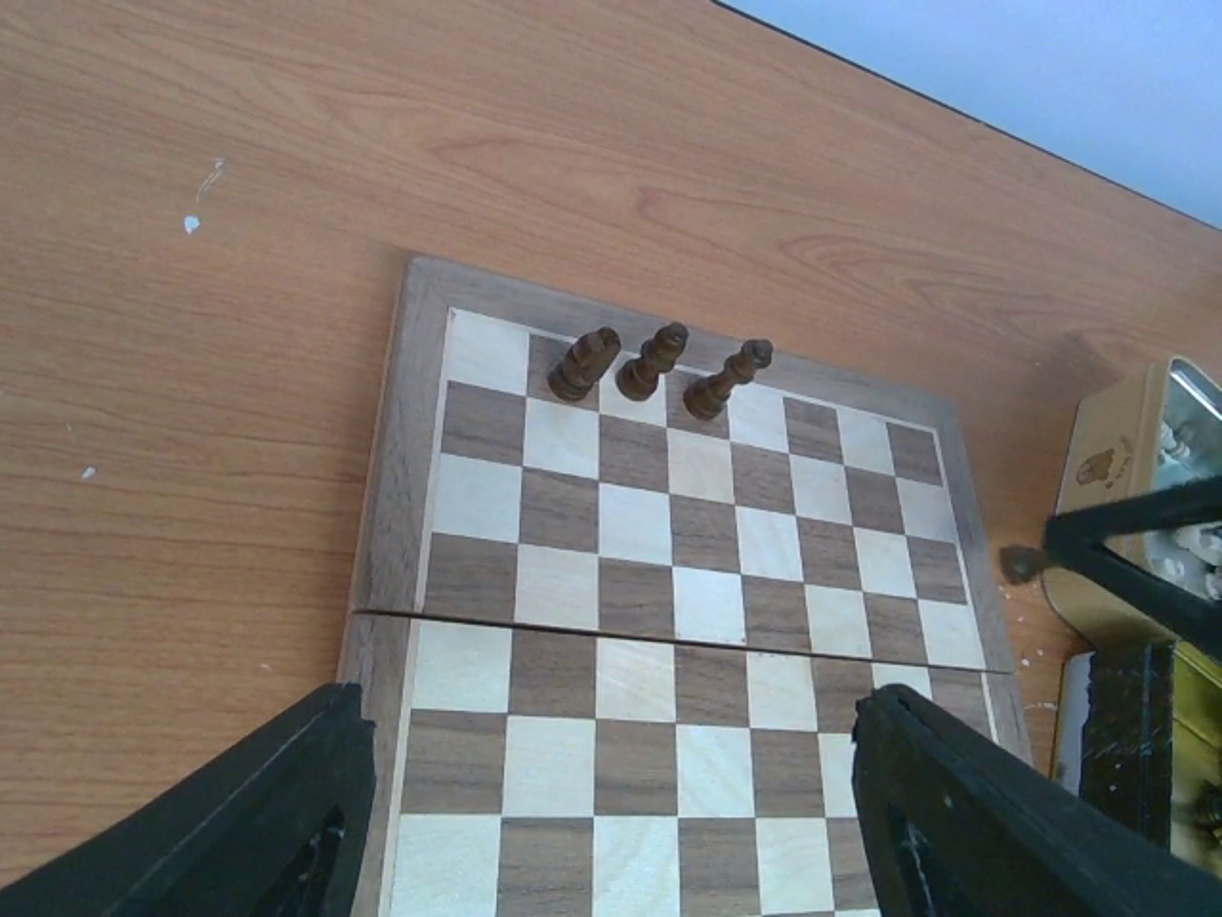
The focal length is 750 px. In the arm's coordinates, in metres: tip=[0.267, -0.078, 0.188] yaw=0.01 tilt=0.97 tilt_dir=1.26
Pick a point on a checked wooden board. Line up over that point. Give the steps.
Checked wooden board: at (631, 610)
Spot straight below the gripper: (405, 789)
Gap right in the picture ~ 0.074 m
Gap up in the picture ~ 0.062 m
Picture right, in the arm's axes = (cos(yaw), sin(yaw)) = (cos(0.01), sin(0.01)) = (1.000, 0.010)
Picture up, in the arm's axes = (-sin(yaw), cos(yaw)) = (-0.010, 1.000)
Move = gap right * picture right + gap up * picture up = 0.074 * (1.000, 0.010) + 0.062 * (-0.010, 1.000) = (0.073, 0.063) m
Target = tip + move = (0.267, -0.078) + (0.073, 0.063) = (0.340, -0.015) m
Length of the move = sqrt(0.073**2 + 0.063**2) = 0.096 m
Lined up to begin with (within 0.02 m)? 0.096 >= 0.02, so no
